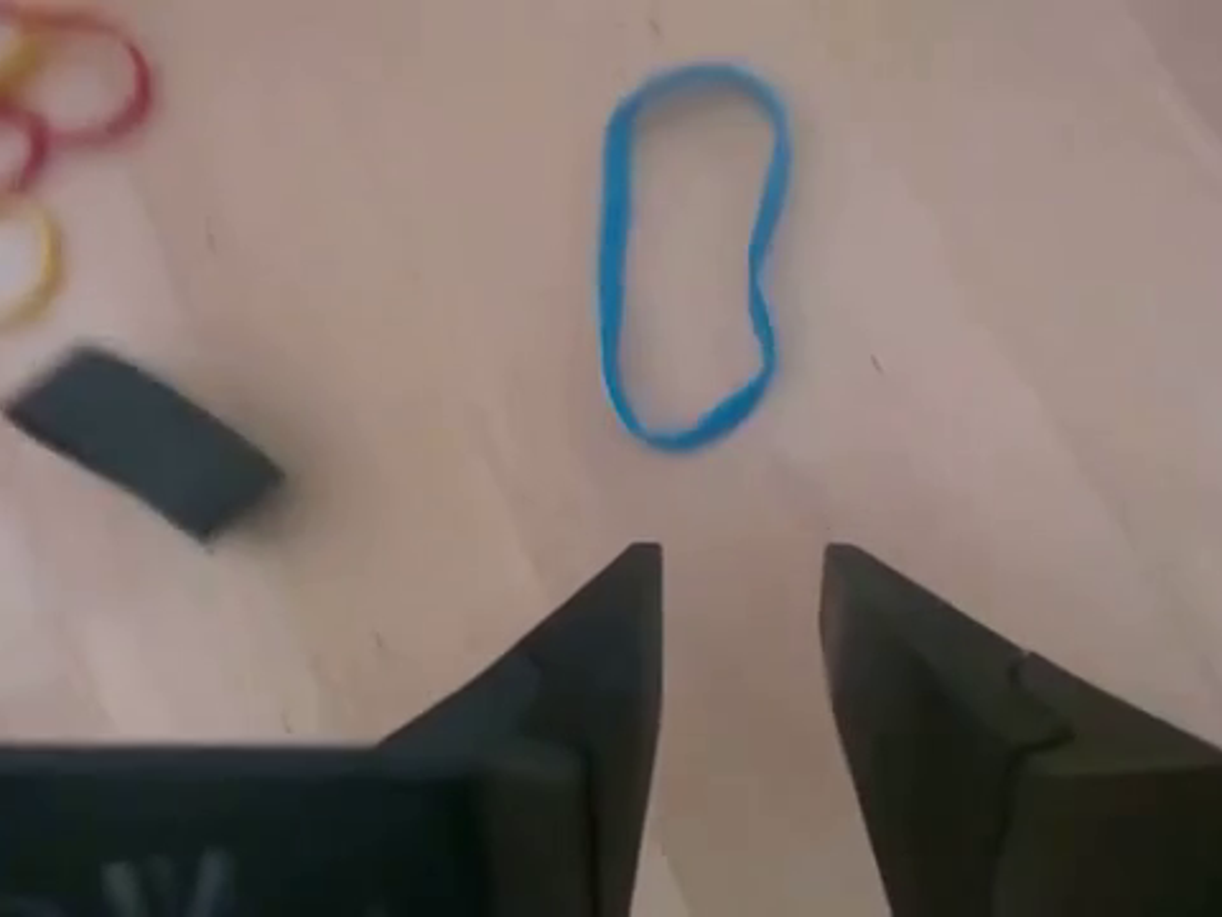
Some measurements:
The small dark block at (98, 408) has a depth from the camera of 15.2 centimetres.
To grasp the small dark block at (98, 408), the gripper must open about 1.9 centimetres.
